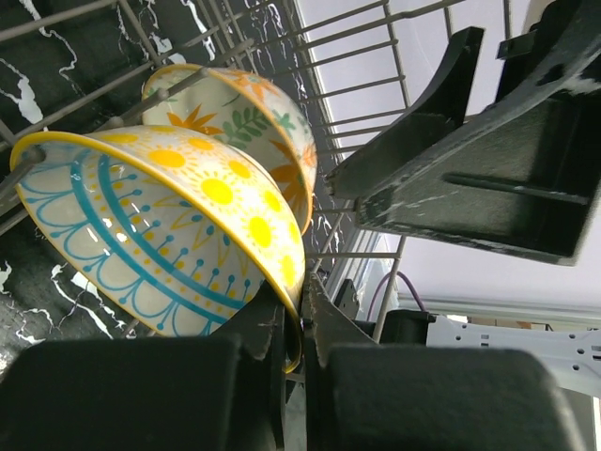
**Question:** Find the depth of the spot at pixel (219,27). [cm] Digits only.
**Answer:** 35.0

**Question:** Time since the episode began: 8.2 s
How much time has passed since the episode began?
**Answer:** 8.2 s have passed since the episode began.

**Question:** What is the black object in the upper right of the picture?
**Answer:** A piece of robot gripper hardware

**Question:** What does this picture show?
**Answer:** A gripper's wrist camera looks at two patterned bowls tilted in a wire rack above a dark surface with white marbling, with other robot hardware at the right.

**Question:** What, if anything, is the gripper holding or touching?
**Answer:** The gripper has the rim of a yellow-and-blue patterned bowl between its fingers.

**Question:** Say which is nearer to the lens: the spot at pixel (4,259) or the spot at pixel (288,323).
**Answer:** spot at pixel (288,323)

**Question:** Tell me the distance from the viewpoint to the spot at pixel (510,135). [cm] Digits only.
**Answer:** 13.2

**Question:** For this image, determine the depth of the yellow-sun bowl at (161,226). [cm] Digits only.
**Answer:** 17.3

